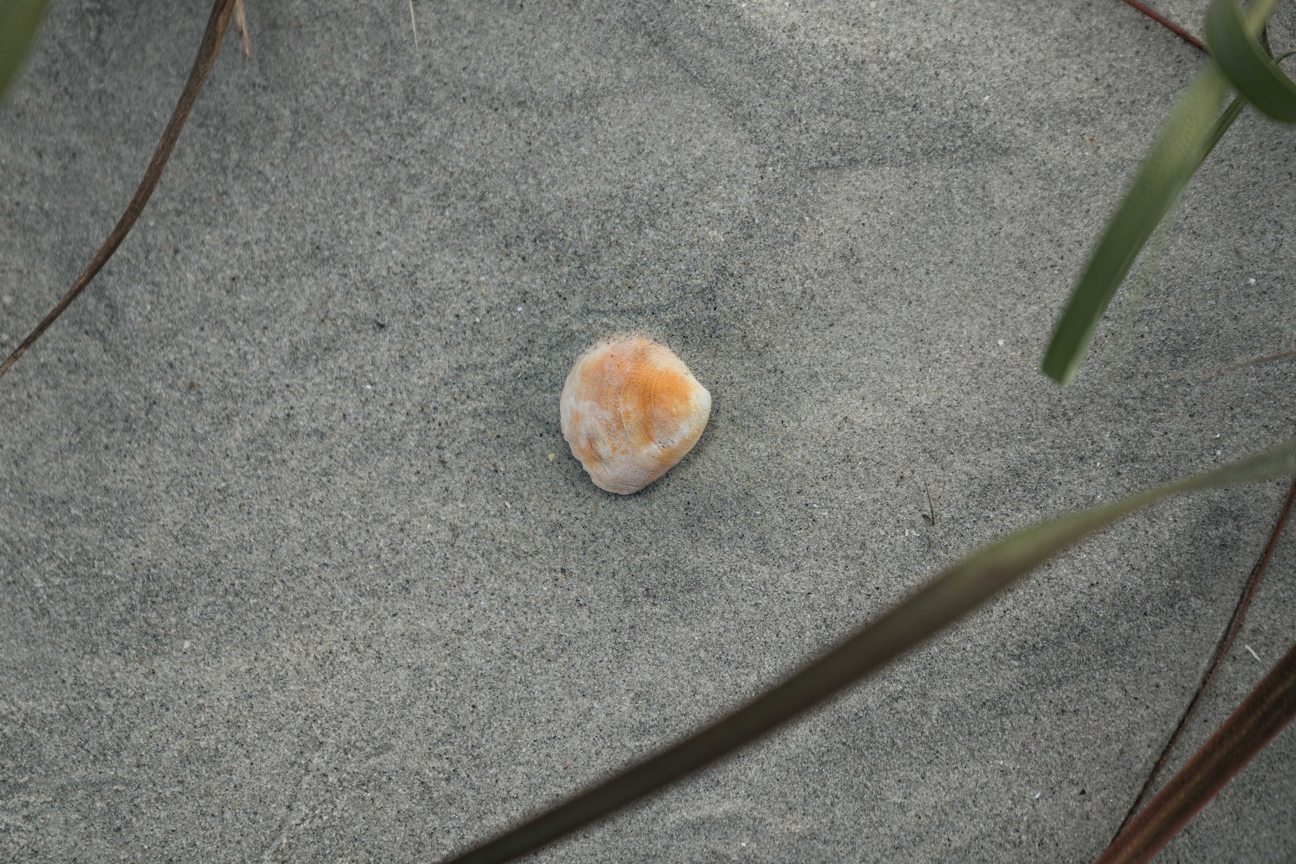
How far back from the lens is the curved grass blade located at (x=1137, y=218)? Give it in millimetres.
192 millimetres
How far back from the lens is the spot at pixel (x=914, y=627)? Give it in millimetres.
172 millimetres
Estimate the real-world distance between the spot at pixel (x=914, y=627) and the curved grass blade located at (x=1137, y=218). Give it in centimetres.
10.0 centimetres
